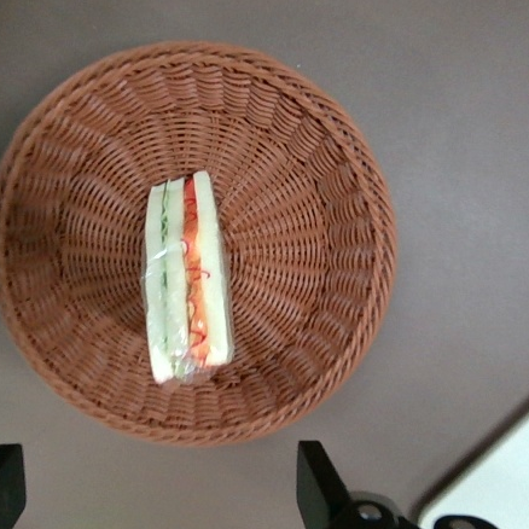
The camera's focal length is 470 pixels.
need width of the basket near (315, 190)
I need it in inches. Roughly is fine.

About 11 in.

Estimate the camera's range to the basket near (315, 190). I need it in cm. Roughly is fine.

About 36 cm.

